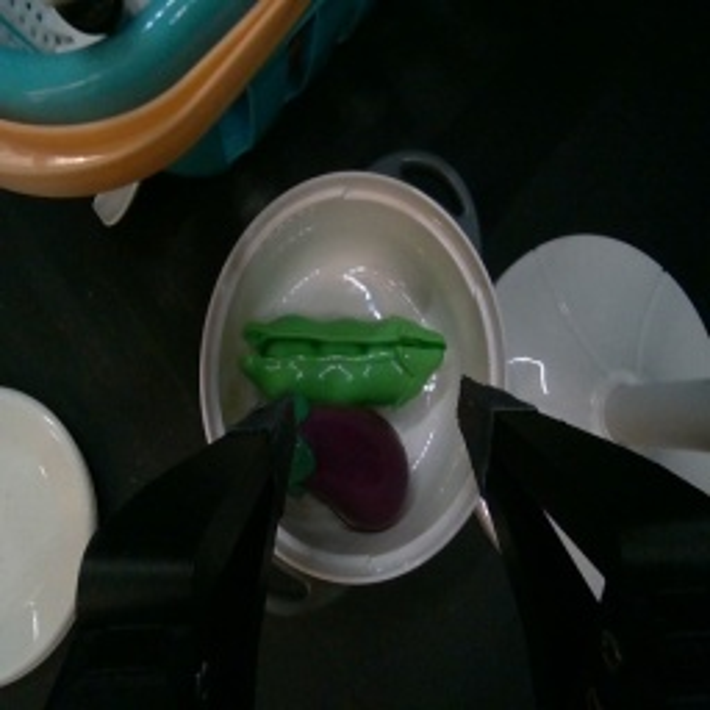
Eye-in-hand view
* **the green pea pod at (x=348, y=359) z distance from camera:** 17 cm
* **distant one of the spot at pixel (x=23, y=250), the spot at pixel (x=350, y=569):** the spot at pixel (x=23, y=250)
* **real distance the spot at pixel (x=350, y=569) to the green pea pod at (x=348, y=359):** 6 cm
